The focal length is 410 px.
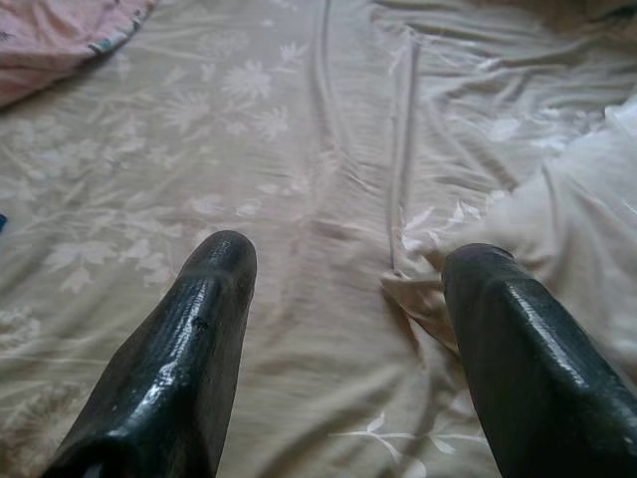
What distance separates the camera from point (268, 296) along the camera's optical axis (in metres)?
0.419

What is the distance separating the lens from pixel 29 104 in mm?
586

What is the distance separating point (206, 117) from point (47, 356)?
368 mm

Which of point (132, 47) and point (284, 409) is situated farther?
point (132, 47)

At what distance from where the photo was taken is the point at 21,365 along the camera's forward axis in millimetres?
377

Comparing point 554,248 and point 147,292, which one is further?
point 147,292

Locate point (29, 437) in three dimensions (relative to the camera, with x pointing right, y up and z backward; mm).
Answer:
(-262, -177, -351)

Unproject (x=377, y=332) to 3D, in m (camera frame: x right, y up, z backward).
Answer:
(0.054, -0.093, -0.397)

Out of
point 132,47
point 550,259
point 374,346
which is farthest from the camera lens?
point 132,47

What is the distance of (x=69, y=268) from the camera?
43.7 centimetres

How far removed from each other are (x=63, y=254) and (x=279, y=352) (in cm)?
27.4

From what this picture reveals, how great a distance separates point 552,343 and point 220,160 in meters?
0.517

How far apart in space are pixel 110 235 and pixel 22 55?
1.134ft

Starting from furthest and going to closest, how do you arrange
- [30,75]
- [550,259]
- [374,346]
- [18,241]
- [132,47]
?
[132,47] > [30,75] > [18,241] > [374,346] > [550,259]

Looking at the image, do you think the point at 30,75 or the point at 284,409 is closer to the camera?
the point at 284,409

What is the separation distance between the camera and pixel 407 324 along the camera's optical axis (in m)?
0.401

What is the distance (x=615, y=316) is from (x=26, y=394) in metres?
0.505

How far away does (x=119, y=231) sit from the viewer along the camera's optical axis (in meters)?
0.466

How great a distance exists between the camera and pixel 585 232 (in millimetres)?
332

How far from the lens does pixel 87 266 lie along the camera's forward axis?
43.9 centimetres

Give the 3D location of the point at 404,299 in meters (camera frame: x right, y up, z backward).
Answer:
(0.082, -0.061, -0.403)

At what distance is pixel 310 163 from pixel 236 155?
0.331 ft

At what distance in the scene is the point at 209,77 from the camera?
637mm
